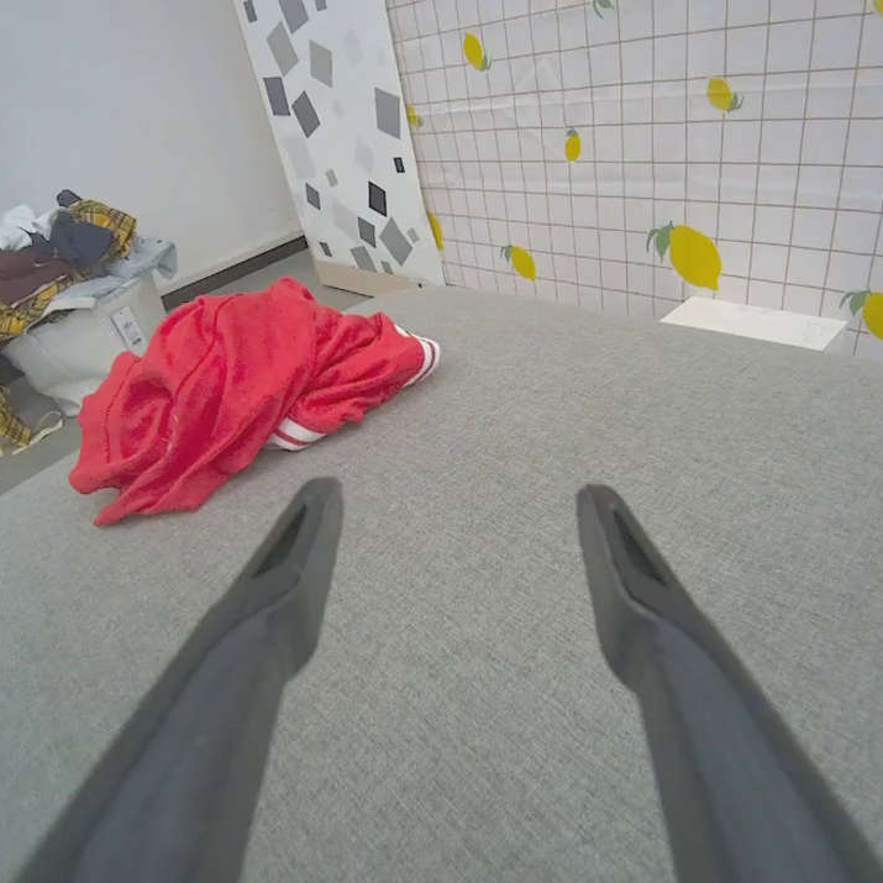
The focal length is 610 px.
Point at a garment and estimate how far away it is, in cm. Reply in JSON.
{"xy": [225, 390], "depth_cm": 33.9}
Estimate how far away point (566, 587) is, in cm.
23.7
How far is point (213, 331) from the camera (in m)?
0.354
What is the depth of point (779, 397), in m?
0.319
